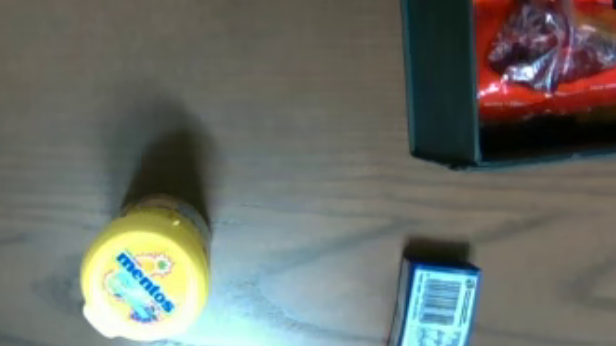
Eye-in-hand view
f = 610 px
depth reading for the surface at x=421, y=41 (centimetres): 32.8
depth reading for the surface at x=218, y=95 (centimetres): 33.5
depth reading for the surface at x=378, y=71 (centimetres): 34.7
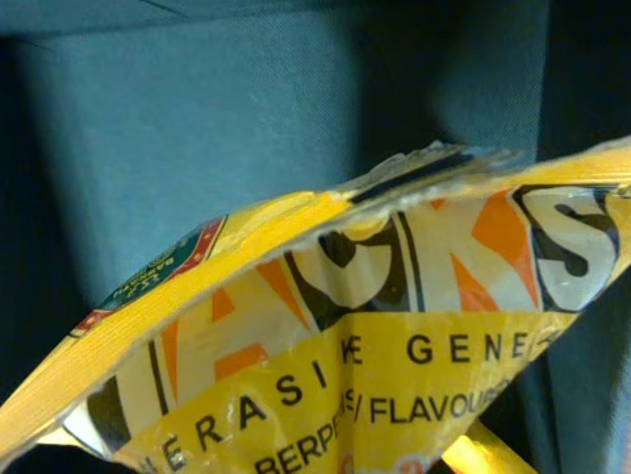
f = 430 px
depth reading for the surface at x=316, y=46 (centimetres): 14.1
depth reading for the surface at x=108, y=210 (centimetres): 18.0
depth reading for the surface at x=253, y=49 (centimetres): 14.5
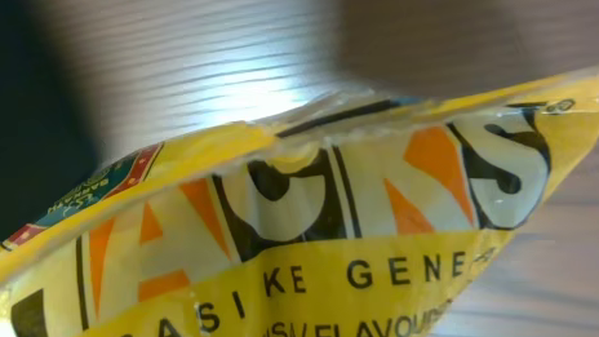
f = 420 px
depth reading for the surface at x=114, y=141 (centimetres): 20.9
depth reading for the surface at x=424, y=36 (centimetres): 15.9
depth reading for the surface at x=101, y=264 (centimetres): 6.0
